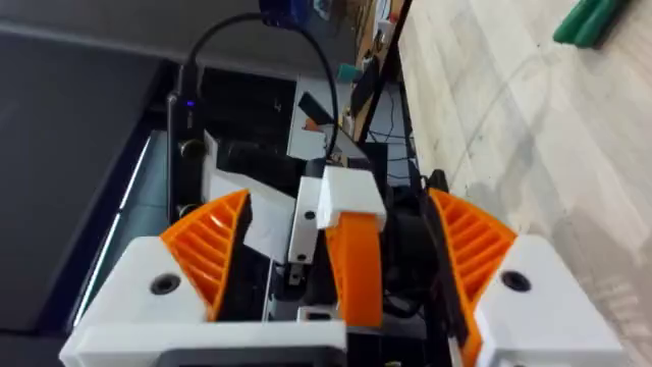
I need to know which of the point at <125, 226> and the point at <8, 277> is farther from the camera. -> The point at <125, 226>.
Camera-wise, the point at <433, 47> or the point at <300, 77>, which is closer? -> The point at <433, 47>.
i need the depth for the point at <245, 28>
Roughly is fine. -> 2.1 meters.
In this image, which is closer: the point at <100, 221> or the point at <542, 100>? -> The point at <542, 100>.
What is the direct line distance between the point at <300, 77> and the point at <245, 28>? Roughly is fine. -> 0.4 meters.
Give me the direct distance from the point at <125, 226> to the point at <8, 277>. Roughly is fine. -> 1.4 meters.
